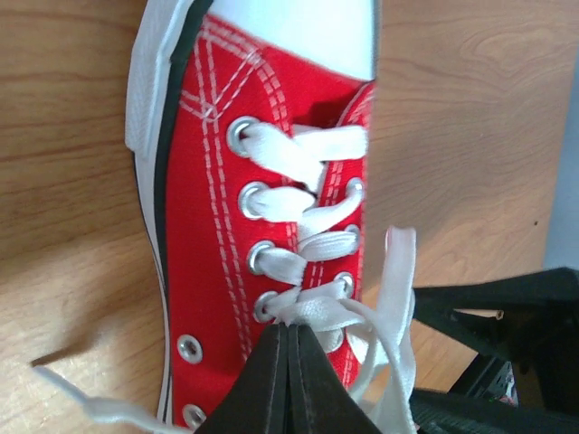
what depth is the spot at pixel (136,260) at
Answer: 12.1 centimetres.
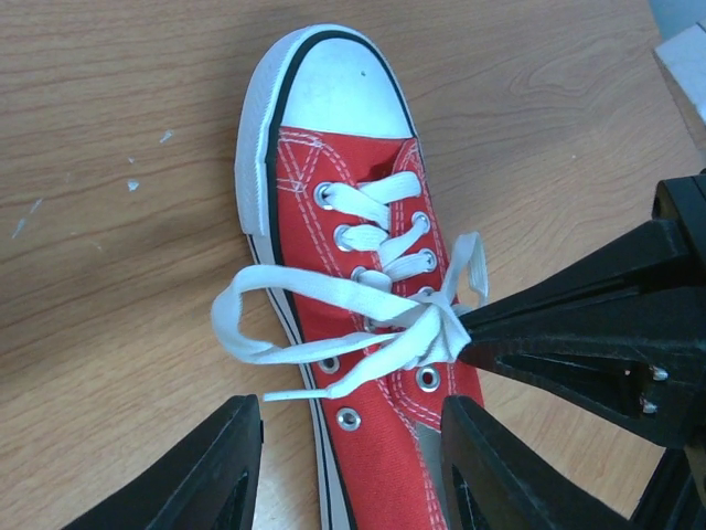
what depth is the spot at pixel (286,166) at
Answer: 15.3 centimetres.
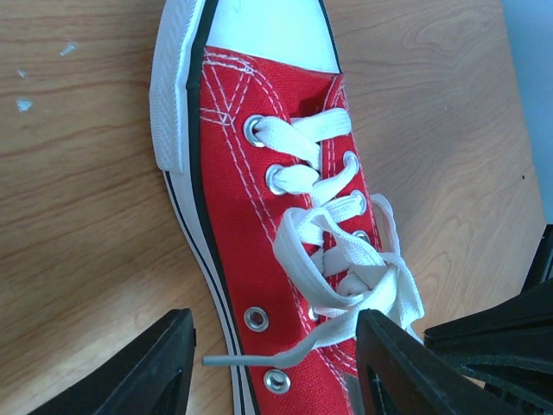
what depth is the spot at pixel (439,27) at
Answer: 31.6 centimetres.
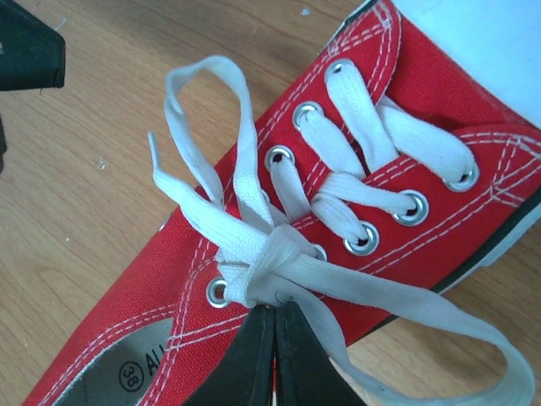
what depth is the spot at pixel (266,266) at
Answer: 8.6 centimetres.
